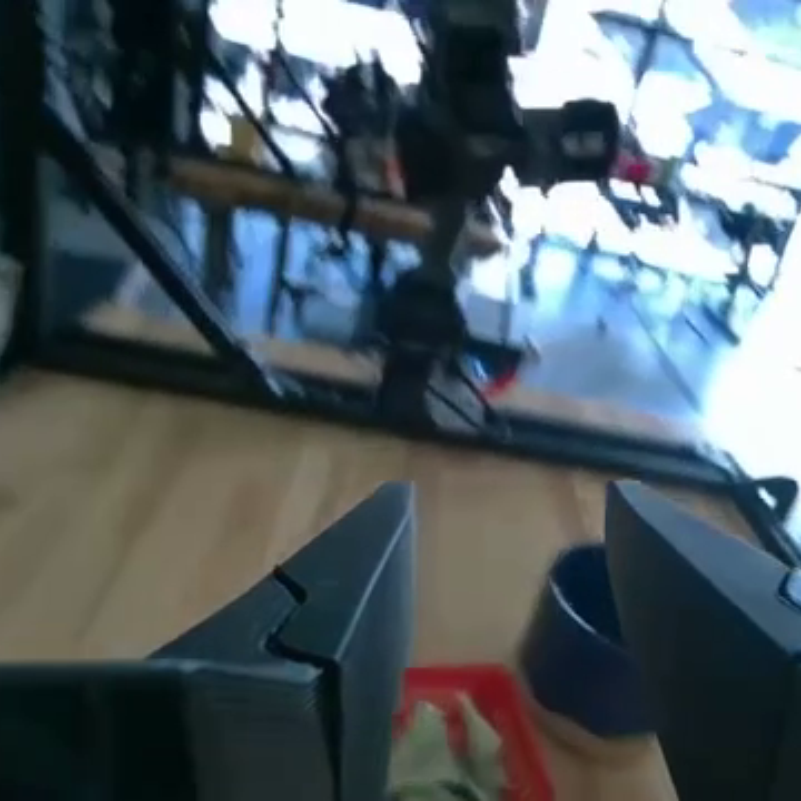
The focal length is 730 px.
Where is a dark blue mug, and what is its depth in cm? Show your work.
Location: (579, 670)
Edges: (551, 568), (597, 738)
Apparent size = sqrt((597 - 551)**2 + (738 - 568)**2) = 176 px
Physical size ~ 9.9 cm
Depth = focal length * physical size / apparent size = 730 * 9.9 / 176 = 41.1 cm
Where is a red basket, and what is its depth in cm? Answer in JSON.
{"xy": [486, 681], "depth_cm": 39.4}
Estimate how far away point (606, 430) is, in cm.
80.0
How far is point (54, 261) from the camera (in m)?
0.650
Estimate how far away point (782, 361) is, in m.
4.082
